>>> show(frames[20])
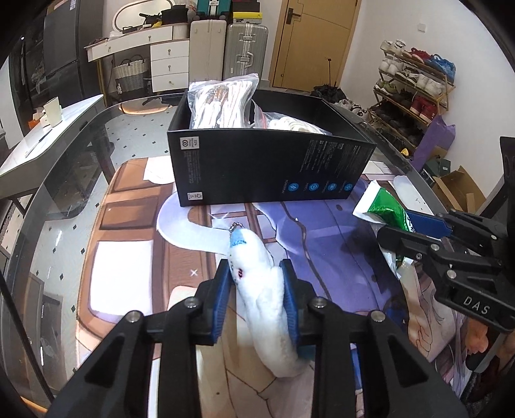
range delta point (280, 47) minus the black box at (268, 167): 141.7cm
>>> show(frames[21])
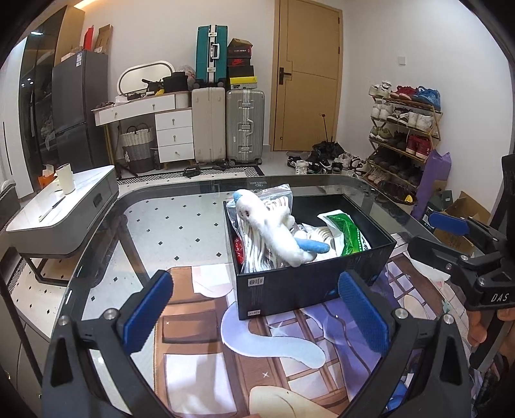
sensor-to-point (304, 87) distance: 194.8cm
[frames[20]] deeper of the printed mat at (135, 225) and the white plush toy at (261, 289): the printed mat
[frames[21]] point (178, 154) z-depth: 167.4cm
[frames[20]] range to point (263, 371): 9.4cm
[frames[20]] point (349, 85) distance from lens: 182.0cm
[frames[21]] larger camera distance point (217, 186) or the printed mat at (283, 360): point (217, 186)
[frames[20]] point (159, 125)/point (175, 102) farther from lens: point (159, 125)
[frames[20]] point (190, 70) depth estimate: 129.2cm
